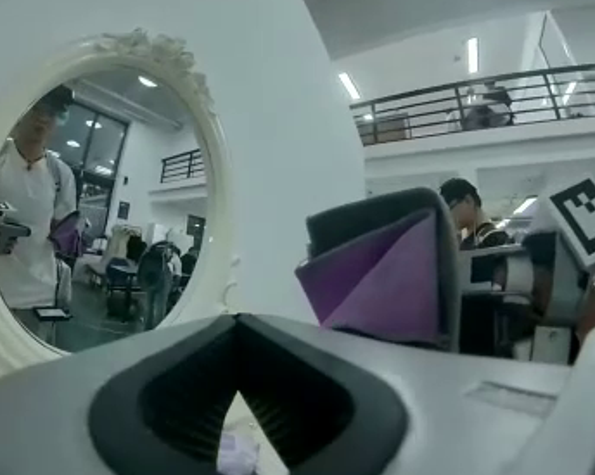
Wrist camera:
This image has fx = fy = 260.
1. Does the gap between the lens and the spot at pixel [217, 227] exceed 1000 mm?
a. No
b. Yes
a
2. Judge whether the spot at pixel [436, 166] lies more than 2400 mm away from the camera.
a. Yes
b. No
a
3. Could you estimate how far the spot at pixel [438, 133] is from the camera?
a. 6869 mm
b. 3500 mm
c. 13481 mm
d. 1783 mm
b
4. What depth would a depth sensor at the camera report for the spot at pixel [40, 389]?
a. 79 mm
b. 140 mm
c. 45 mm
c
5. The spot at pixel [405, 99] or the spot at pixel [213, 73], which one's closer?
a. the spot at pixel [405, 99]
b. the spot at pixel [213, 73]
b
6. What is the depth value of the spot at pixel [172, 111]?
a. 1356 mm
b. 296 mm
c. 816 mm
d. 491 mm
d
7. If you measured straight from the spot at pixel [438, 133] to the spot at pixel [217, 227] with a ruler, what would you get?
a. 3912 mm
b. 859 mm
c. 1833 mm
a
